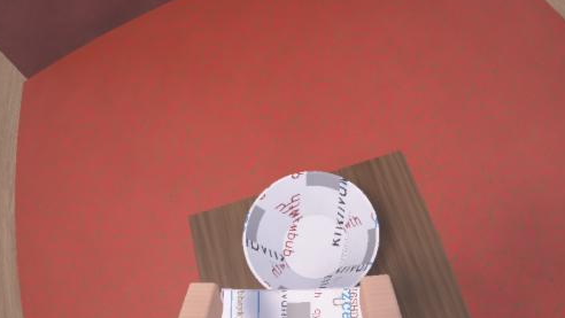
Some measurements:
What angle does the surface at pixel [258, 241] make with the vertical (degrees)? 30 deg
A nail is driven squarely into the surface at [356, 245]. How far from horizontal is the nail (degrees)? 30 deg
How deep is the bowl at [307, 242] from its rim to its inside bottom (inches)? 1.5 inches
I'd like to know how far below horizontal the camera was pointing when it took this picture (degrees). 61 deg
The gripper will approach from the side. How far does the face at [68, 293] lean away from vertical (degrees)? 90 deg
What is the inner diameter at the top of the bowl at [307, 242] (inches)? 3.8 inches
